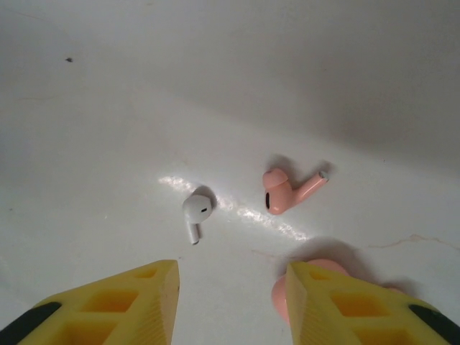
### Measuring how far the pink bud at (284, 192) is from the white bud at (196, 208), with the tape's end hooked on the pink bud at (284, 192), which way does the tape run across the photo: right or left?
left

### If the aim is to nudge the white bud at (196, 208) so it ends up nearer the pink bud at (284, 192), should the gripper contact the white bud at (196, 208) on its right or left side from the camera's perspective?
left

